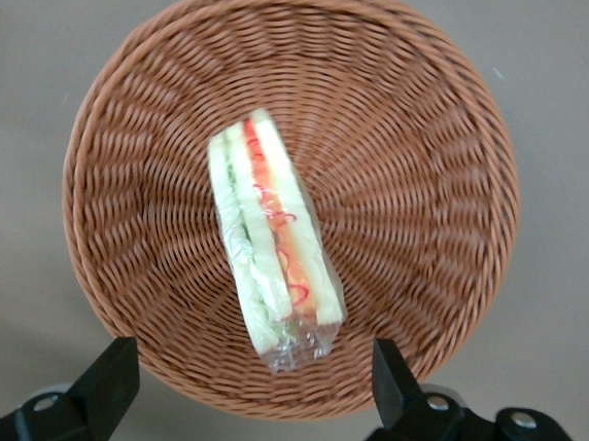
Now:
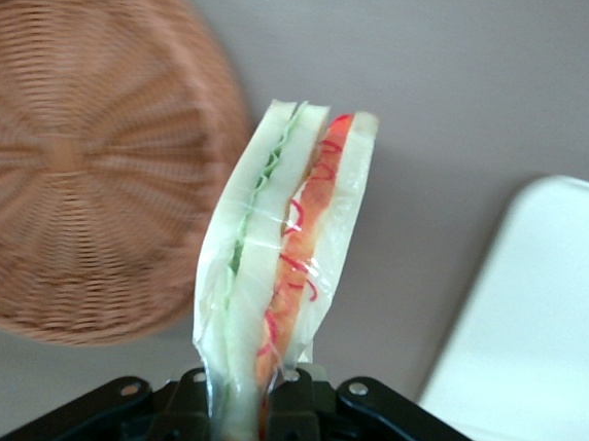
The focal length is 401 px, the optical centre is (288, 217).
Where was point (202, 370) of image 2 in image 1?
on the gripper
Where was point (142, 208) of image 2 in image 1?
[354, 270]
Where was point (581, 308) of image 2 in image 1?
out of view
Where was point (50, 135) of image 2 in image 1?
hidden
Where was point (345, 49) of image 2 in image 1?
[577, 126]
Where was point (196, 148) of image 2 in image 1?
[424, 213]
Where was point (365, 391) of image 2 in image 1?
on the gripper
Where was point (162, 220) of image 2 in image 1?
[372, 284]
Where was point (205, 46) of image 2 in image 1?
[498, 120]
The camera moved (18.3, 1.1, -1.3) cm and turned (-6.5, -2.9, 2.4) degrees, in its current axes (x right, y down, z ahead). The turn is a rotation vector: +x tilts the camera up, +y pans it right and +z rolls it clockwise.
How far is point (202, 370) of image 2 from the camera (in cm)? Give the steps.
Match in image 1: it moves with the camera, so can't triangulate
Depth ≈ 11.8 cm
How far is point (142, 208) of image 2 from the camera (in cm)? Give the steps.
Match in image 1: (354, 270)
Lens distortion: small
Without the rotation = (354, 270) rotated by (6.5, 2.9, -2.4) degrees = (376, 221)
Parallax in x = 376 − 142 = 234 px
Pixels from centre = 376 − 288 = 88 px
Depth = (focal length × move right − pixels from centre × move ahead) / parallax = (401 × 18.3 − 88 × (-1.3)) / 234 = (7338.3 − (-114.4)) / 234 = 7452.7 / 234 = 31.8 cm
